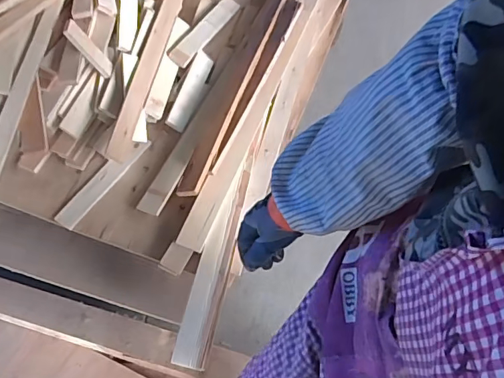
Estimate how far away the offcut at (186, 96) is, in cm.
124.7
